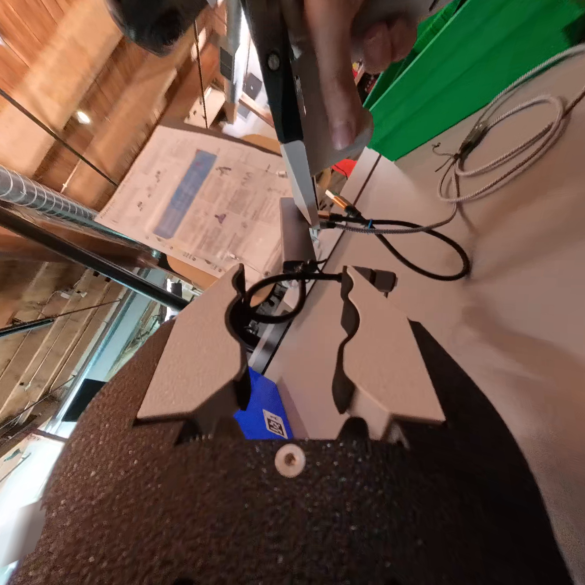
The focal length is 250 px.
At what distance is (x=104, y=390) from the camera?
6.7 centimetres

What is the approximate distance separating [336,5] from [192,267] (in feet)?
1.44

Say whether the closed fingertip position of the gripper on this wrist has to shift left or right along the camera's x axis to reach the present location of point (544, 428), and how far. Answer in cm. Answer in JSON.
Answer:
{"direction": "right", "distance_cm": 12.3}

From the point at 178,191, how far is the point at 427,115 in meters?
0.48

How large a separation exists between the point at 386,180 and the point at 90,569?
1.751ft

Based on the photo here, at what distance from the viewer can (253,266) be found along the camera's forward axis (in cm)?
46.1

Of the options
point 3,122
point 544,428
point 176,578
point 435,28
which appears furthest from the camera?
point 3,122

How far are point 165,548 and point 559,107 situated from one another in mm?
343

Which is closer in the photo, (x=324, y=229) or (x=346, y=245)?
(x=346, y=245)

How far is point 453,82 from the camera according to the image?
0.935ft

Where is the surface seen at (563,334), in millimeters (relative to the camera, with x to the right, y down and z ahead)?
(145, 22, 131)

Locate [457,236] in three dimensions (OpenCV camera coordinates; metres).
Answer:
(0.157, -0.053, 0.233)

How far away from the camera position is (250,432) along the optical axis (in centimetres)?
25.4

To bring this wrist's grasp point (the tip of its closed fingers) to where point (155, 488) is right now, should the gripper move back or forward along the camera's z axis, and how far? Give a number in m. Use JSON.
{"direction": "back", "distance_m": 0.107}

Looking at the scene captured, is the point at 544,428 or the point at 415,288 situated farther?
the point at 415,288

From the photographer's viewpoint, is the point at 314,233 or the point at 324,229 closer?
the point at 314,233

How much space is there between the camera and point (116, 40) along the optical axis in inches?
103.43

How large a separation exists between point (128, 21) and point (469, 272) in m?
0.29

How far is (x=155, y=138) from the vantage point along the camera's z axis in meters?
0.60

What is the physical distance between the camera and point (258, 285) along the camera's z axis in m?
0.15

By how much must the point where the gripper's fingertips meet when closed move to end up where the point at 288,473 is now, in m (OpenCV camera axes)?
(-0.001, 0.052, -0.101)

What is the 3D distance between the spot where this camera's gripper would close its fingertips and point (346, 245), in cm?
34.6

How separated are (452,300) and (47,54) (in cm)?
410.3

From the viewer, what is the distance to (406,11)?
134 mm

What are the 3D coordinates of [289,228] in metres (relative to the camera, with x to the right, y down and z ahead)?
(-0.002, -0.048, 0.182)

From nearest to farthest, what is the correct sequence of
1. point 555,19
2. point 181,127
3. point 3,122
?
point 555,19 → point 181,127 → point 3,122

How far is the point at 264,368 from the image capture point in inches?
21.11
